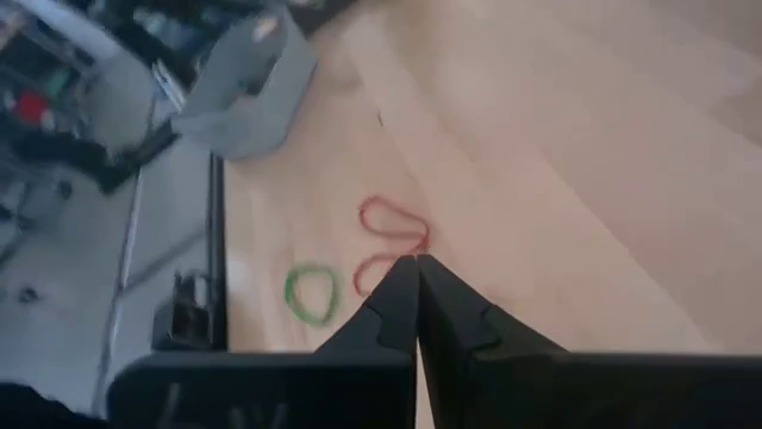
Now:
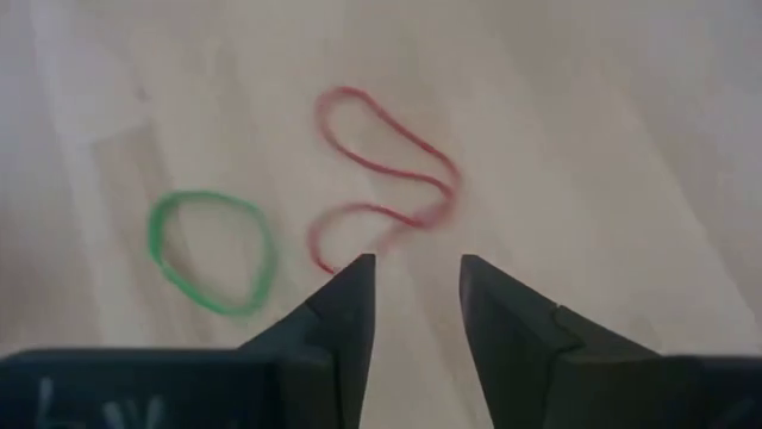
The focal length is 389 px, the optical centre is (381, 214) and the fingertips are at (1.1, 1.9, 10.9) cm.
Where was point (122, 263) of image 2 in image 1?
[274, 307]
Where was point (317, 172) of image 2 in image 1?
[359, 244]
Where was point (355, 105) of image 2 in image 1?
[379, 205]
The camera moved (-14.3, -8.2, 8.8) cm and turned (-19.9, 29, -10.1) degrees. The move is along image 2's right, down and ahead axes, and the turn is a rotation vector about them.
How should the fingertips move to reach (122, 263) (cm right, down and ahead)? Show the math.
Match in image 1: (274, 307)
Lens distortion: small
With the camera's turn undone = (274, 307) rotated by (19.9, -29, 10.1) degrees = (-4, 127)
Parallax in y = 127 − 263 = -136 px
Pixels from centre = 127 − 214 = -87 px
Depth = (focal length × move down − pixels from centre × move ahead) ÷ parallax = (389 × (-8.2) − (-87) × 8.8) ÷ (-136) = (-3189.8 − (-765.6)) ÷ (-136) = -2424.2 ÷ (-136) = 17.8 cm
Right of the camera ≈ -12.0 cm
Down from the camera ≈ 2.3 cm
From the fingertips = (right, down, depth) − fingertips = (-12.0, 2.3, 17.8) − (1.1, 1.9, 10.9) = (-13.1, 0.4, 6.9) cm
Would the fingertips close on that exact spot? no
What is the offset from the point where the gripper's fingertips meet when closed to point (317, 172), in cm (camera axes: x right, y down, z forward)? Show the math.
Match in image 1: (359, 244)
Lens distortion: small
With the camera's turn undone = (359, 244) rotated by (19.9, -29, 10.1) degrees = (136, 70)
Parallax in x = 136 − 317 = -181 px
Pixels from centre = 136 − 381 = -245 px
Depth = (focal length × move right − pixels from centre × move ahead) ÷ parallax = (389 × (-14.3) − (-245) × 8.8) ÷ (-181) = (-5562.7 − (-2156)) ÷ (-181) = -3406.7 ÷ (-181) = 18.8 cm
Right of the camera = (x − centre x) × depth ÷ focal length = (317 − 381) × 18.8 ÷ 389 = -3.1 cm
Down from the camera = (y − centre y) × depth ÷ focal length = (172 − 214) × 18.8 ÷ 389 = -2.0 cm
From the fingertips = (right, down, depth) − fingertips = (-3.1, -2.0, 18.8) − (1.1, 1.9, 10.9) = (-4.2, -3.9, 7.9) cm
Would the fingertips close on that exact spot? no
